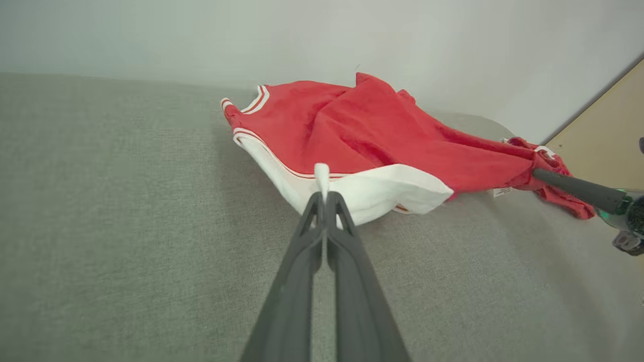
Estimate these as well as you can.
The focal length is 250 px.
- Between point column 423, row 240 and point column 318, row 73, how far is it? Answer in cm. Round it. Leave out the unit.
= 41
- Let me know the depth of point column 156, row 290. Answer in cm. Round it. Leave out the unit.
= 14
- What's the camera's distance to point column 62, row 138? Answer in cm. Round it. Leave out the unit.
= 19
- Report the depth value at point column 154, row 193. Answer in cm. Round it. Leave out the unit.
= 18
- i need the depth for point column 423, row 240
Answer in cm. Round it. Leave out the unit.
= 24
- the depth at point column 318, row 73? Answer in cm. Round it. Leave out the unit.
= 52
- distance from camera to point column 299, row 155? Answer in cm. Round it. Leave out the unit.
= 25
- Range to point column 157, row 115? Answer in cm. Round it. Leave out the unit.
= 24
